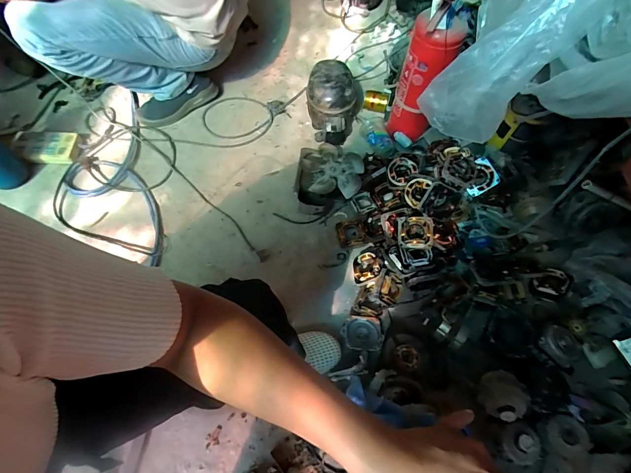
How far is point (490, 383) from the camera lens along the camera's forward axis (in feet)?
2.433

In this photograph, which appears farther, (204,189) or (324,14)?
(324,14)

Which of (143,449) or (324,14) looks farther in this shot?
(324,14)

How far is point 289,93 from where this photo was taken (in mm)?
1221

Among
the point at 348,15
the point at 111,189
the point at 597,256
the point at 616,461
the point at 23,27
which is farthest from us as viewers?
the point at 348,15

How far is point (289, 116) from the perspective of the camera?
1.160 metres

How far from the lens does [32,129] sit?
3.449 ft

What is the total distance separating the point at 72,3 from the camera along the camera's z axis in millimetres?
805

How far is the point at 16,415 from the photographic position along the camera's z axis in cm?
20.5

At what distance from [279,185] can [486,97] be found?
621 mm

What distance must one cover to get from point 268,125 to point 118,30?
1.511 feet

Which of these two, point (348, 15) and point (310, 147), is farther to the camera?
point (348, 15)

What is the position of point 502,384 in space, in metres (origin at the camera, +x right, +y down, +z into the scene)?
(0.396, 0.313, 0.730)

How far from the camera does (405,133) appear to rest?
109.4cm

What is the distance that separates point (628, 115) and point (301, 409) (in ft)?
1.439

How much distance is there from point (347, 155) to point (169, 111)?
1.965ft

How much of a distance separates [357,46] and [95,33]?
2.910 feet

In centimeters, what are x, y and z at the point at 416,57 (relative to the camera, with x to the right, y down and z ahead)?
(25.7, -45.3, 87.5)

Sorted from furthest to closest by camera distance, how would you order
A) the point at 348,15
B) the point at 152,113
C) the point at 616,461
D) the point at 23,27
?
the point at 348,15, the point at 152,113, the point at 23,27, the point at 616,461

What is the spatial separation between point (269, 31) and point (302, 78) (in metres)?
0.279

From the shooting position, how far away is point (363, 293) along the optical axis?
34.87 inches

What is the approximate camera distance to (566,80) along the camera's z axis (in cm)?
40.8

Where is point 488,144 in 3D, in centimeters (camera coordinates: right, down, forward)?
(54.1, -28.7, 107.9)
